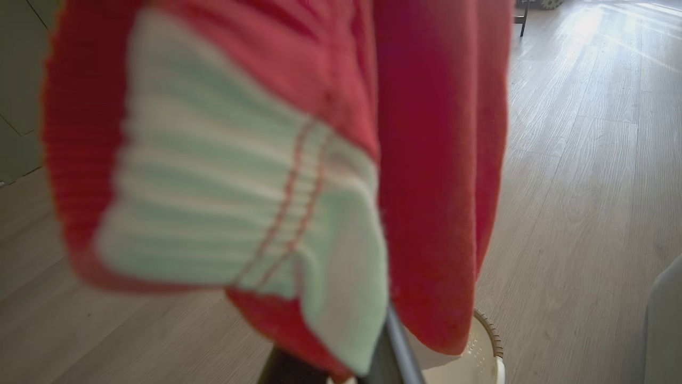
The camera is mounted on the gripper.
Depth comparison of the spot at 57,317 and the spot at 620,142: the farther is the spot at 620,142.
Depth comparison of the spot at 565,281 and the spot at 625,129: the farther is the spot at 625,129.
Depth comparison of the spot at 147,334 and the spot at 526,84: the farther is the spot at 526,84.
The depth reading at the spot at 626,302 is forty-eight centimetres.
